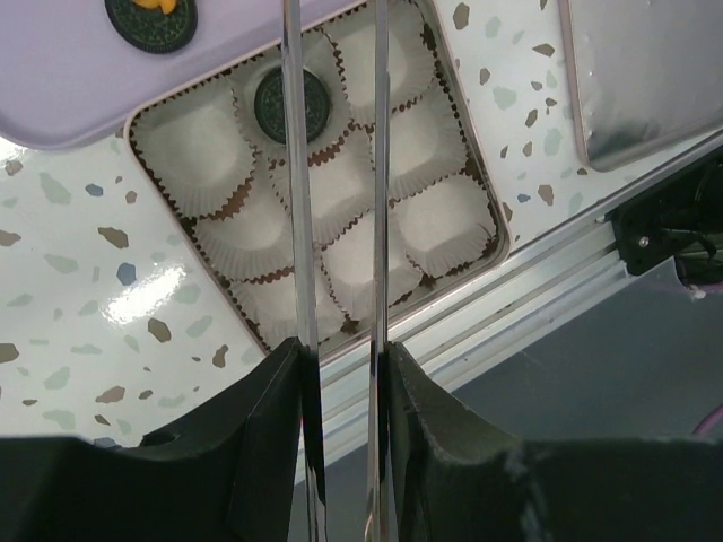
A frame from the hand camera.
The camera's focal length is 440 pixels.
(1) Looking through the wrist camera, on which side of the gripper would you find the black cookie at (151, 31): right or left?
Solution: Left.
(2) Nudging the purple tray at (73, 79) so it sits nearer the image's vertical centre line means moving it which way, right or left?
Solution: Right.
